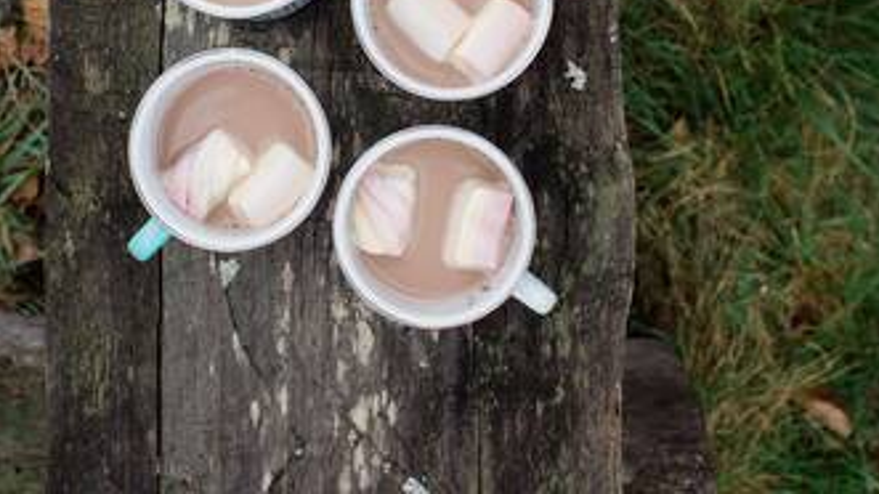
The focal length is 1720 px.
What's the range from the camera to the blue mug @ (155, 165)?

Its depth is about 78.2 cm.

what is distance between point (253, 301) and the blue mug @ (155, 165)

Just about 8.5 cm.

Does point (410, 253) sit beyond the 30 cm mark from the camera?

yes

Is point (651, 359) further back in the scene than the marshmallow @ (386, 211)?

yes

